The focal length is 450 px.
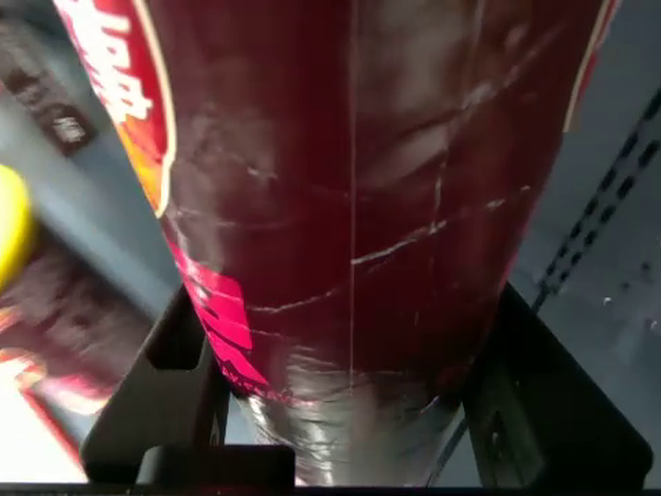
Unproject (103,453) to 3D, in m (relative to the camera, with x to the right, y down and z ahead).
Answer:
(-0.035, 0.032, 0.067)

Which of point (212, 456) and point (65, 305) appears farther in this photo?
point (65, 305)

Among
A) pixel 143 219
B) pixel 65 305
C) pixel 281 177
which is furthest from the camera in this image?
pixel 143 219

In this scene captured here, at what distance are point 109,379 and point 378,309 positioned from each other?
0.191m

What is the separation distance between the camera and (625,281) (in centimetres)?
28.7

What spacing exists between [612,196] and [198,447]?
0.832ft

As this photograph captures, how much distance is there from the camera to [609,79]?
20.4 centimetres

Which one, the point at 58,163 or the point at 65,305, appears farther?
the point at 58,163

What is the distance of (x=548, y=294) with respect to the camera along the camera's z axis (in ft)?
1.107

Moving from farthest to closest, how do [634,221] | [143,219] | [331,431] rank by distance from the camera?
1. [143,219]
2. [634,221]
3. [331,431]

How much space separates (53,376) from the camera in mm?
183

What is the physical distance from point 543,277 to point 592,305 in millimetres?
36

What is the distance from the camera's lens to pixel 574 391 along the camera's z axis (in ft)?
0.256

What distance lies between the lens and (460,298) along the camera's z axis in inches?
2.66

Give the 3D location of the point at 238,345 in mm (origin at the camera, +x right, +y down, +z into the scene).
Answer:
(-15, 16, 72)

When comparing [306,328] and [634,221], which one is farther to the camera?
[634,221]

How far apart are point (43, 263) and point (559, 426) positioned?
0.165 meters

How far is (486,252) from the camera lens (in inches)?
2.48

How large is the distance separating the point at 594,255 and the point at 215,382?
0.273m

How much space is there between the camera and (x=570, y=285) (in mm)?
317

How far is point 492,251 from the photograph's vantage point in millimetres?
63

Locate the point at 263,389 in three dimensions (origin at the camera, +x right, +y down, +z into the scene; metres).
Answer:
(-0.012, 0.025, 0.080)
